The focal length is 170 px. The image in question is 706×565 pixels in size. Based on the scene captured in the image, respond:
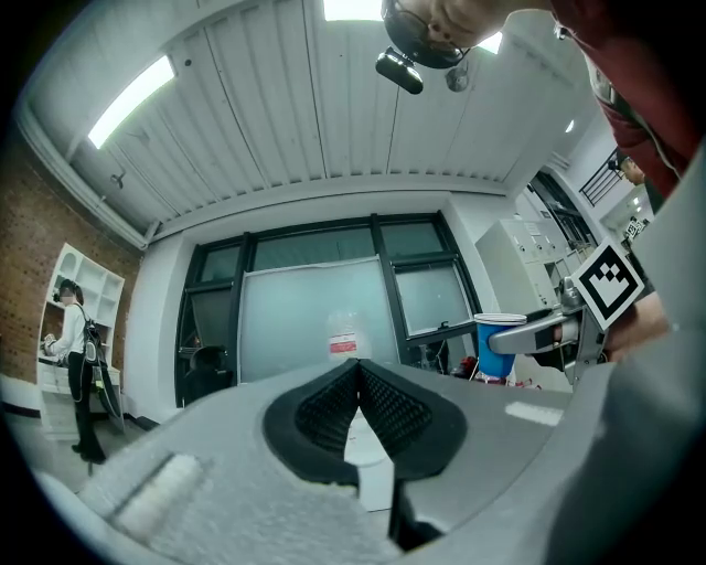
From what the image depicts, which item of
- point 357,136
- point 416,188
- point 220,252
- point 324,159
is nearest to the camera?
point 357,136

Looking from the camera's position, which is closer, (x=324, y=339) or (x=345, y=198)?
(x=324, y=339)

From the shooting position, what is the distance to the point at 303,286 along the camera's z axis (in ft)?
5.58

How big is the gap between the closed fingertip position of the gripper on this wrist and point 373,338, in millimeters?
1500

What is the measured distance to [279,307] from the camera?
5.302ft

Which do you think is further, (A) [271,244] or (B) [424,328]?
(A) [271,244]

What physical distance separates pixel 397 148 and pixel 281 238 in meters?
1.74

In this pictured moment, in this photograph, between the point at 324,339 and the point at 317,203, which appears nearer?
the point at 324,339

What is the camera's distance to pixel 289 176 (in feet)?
5.26

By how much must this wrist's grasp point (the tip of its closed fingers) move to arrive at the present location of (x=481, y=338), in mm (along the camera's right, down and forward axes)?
(165, 27, 78)

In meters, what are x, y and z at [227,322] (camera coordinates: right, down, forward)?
(-1.419, 0.487, 1.569)

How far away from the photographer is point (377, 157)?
155.0 cm

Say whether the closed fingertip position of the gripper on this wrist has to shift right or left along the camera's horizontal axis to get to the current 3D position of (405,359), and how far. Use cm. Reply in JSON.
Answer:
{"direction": "right", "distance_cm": 44.8}

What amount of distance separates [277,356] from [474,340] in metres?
2.09

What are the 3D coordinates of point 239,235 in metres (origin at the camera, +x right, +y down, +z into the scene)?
(-1.520, -0.583, 1.915)

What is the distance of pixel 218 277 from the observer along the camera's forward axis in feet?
5.98

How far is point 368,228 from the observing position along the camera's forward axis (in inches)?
82.04

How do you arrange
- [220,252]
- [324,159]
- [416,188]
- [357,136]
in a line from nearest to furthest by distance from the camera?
[357,136] → [324,159] → [416,188] → [220,252]

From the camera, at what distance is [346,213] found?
192.2 cm

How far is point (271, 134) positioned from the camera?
1140 millimetres

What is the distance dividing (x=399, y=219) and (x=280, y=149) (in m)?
1.57

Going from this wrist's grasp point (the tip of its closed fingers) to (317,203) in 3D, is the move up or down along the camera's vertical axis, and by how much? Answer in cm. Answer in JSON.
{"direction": "up", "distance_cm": 89.7}

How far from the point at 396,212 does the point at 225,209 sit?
2129 mm

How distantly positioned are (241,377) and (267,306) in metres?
0.79

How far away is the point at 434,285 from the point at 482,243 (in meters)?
0.66

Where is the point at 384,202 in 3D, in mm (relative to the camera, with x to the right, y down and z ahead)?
(351, -904, 1829)

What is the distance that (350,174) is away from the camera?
172.8 cm
